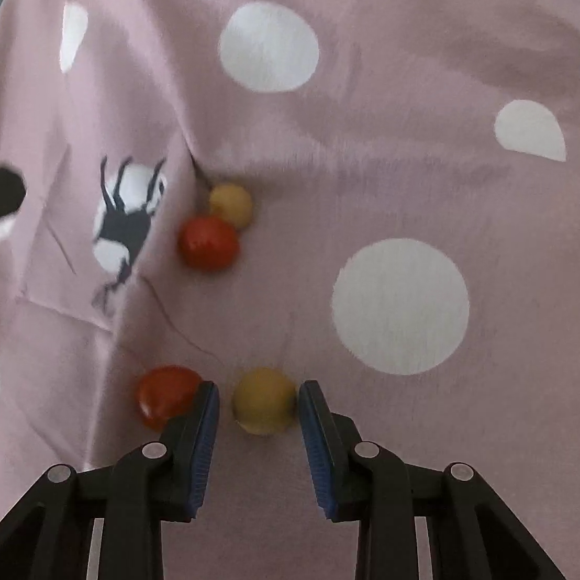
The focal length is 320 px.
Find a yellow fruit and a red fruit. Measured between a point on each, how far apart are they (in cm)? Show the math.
Yellow fruit: at (231, 204), depth: about 16.6 cm
Red fruit: at (208, 243), depth: about 15.7 cm
Difference in the image plane: about 2.5 cm
Depth difference = 16.6 - 15.7 = 0.9 cm
Distance = sqrt(difference in the image plane^2 + depth difference^2) = sqrt(2.5^2 + 0.9^2) = 2.7 cm
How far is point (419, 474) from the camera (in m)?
0.070
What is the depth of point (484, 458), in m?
0.101
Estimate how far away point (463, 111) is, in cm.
15.7
